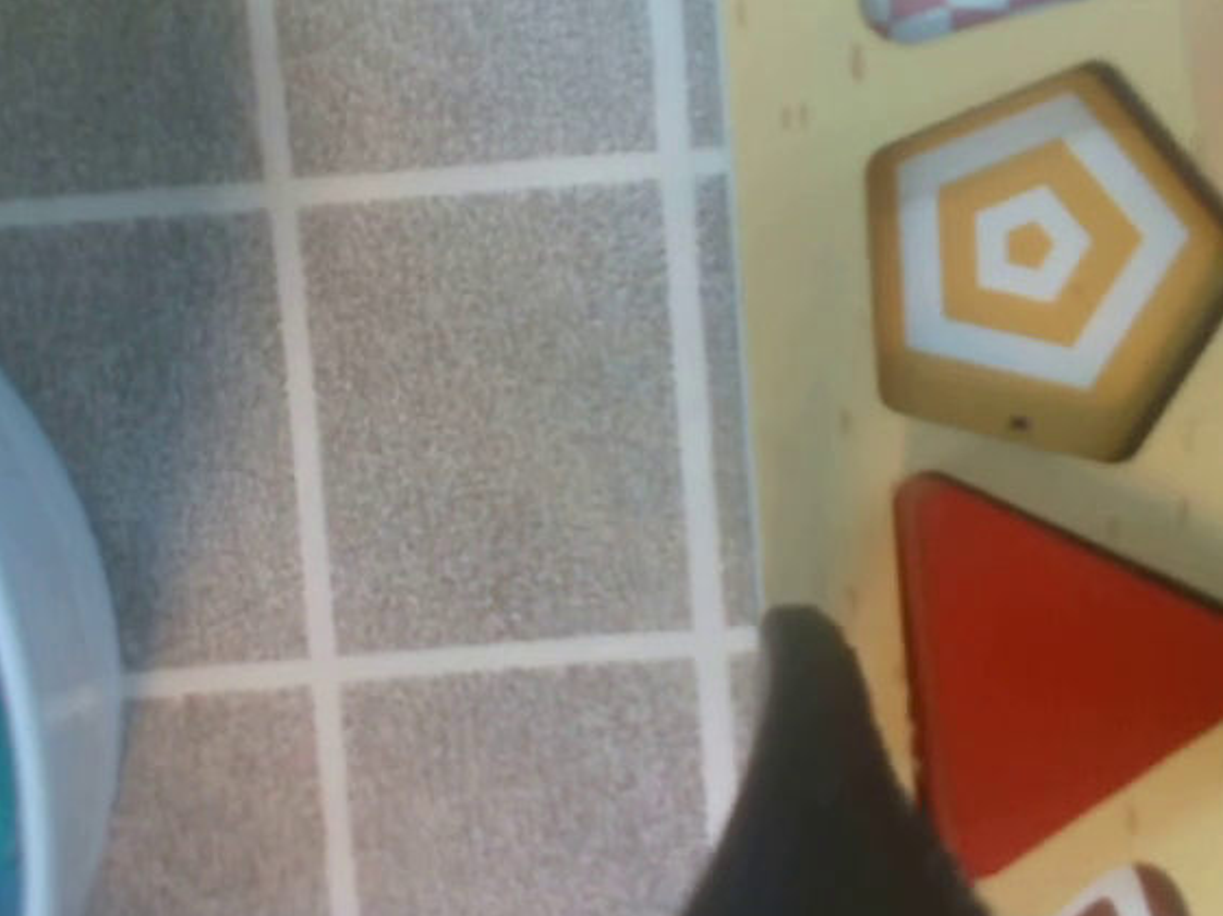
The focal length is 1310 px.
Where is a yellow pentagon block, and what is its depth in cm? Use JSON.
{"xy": [1058, 260], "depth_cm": 13.0}
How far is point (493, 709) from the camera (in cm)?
13.6
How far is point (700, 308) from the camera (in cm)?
13.3
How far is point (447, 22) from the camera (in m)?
0.132
